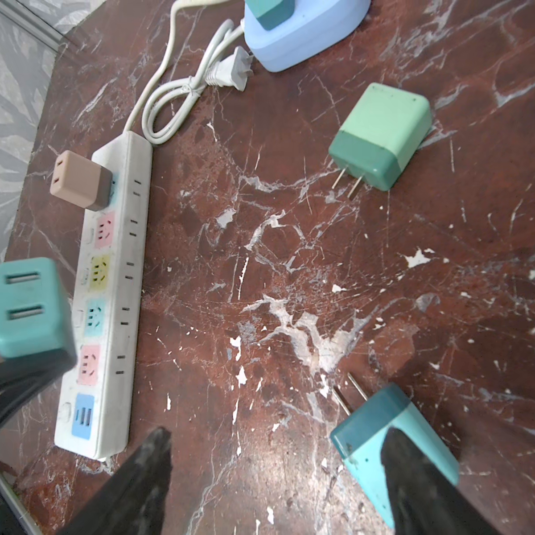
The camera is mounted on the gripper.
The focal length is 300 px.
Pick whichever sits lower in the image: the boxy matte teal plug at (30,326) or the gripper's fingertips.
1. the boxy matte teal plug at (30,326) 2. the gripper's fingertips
2.
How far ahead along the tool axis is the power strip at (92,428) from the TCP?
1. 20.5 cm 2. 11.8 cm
2.
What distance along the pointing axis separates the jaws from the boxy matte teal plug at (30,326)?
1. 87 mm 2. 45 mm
2.
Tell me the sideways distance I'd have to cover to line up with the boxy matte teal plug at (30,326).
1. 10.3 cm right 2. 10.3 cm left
2.
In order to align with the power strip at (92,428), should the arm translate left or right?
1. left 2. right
1.
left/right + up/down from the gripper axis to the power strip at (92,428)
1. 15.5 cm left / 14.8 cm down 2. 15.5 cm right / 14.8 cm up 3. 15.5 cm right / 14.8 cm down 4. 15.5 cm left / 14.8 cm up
1.
